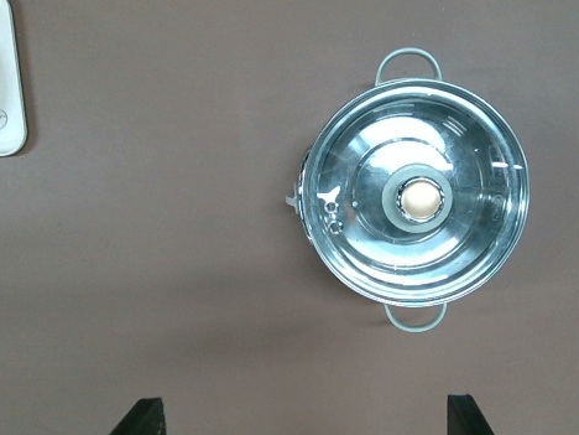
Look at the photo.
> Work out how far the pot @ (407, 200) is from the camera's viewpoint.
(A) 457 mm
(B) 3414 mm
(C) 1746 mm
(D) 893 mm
A
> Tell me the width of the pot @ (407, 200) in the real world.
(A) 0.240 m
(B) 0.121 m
A
